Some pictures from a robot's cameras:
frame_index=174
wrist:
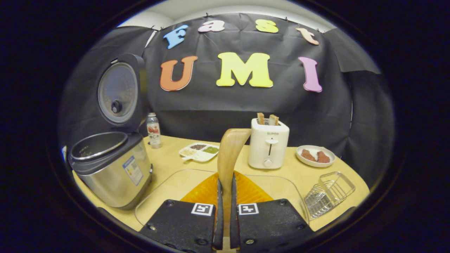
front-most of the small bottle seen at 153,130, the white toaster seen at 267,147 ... the white toaster
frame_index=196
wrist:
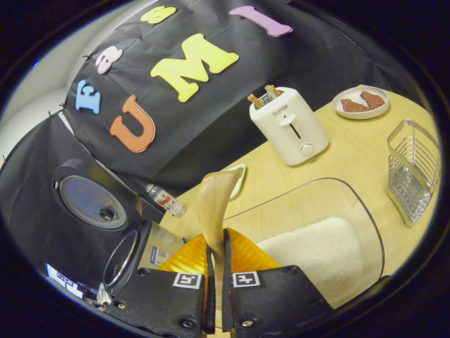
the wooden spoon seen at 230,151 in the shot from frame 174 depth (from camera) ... 11.4cm
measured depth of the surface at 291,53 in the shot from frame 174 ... 53.5cm
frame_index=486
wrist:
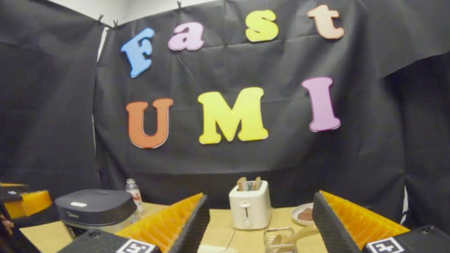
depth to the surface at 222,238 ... 62.9cm
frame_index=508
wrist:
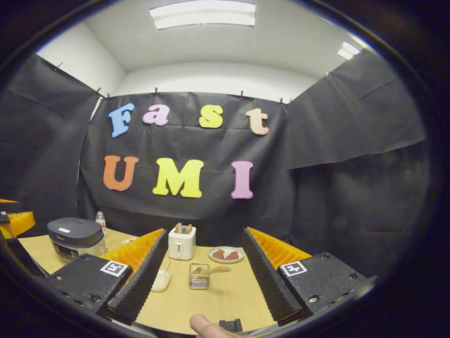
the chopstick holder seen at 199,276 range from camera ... 40.6cm
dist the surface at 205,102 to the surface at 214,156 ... 61.0cm
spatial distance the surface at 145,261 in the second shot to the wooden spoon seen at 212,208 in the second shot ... 19.3cm
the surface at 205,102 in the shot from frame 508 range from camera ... 127.5cm
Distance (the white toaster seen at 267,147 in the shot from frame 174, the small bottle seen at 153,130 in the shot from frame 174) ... 50.2cm
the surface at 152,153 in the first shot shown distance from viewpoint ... 44.5cm
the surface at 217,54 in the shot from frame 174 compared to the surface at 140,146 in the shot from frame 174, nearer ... the surface at 140,146 in the shot from frame 174
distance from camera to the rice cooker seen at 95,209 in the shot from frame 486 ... 45.1cm
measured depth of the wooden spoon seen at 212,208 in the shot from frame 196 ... 10.9cm
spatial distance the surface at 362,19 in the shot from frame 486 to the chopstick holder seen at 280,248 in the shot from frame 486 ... 143.2cm
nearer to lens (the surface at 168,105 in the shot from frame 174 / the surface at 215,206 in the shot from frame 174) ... the surface at 215,206 in the shot from frame 174
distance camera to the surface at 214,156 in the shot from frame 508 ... 116.2cm
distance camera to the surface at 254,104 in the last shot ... 134.8cm
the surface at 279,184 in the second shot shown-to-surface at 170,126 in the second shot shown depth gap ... 31.1cm
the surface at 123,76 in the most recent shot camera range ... 159.1cm
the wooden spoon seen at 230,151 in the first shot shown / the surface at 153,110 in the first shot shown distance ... 85.0cm
